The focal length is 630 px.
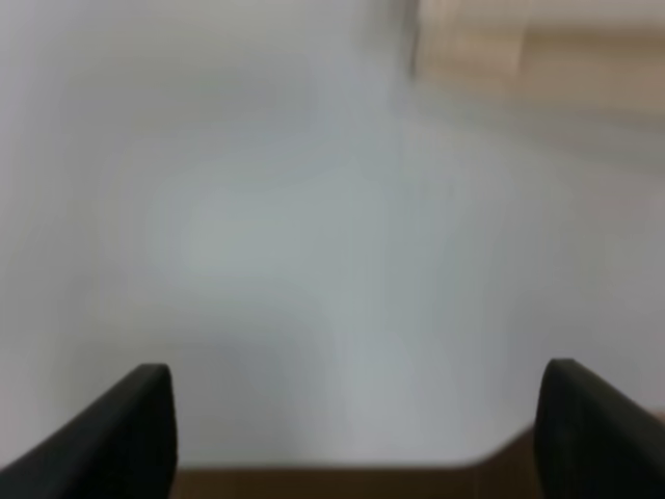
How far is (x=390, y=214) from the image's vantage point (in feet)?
1.111

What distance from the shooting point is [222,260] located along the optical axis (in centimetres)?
33.4

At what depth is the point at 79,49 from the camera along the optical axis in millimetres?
353

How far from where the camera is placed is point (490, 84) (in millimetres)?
345

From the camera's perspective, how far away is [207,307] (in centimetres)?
32.9

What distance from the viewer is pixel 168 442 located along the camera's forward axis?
12.1 centimetres

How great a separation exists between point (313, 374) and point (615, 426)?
238mm

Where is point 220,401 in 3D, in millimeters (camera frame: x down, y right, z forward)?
(75, -59, 320)

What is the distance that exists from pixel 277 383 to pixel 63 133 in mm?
178

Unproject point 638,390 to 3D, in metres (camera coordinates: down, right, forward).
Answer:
(0.070, 0.154, 0.326)

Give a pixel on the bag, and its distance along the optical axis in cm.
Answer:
[540,47], 33.0 cm

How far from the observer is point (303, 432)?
31.7cm

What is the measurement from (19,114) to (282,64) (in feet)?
0.478

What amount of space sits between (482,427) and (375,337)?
0.229ft

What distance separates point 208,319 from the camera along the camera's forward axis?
12.90 inches
